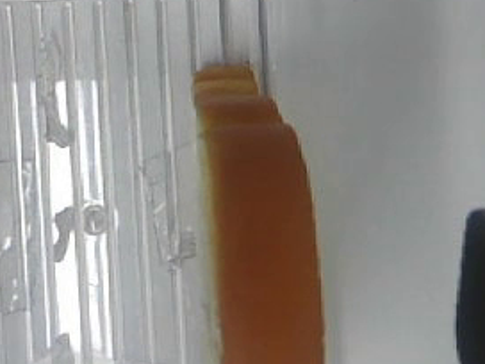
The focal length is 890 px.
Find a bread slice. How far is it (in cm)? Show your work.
Pixel: (264, 261)
Endpoints: (214, 294), (319, 289)
Size in the image = √((319 − 214)² + (294 − 289)²) = 105 px
Actual size ≈ 2.0 cm
Distance = focal length × actual size / size in the image = 890 × 2.0 / 105 = 17.0 cm
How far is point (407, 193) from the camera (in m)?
0.30
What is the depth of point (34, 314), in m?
0.32
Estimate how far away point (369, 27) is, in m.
0.30
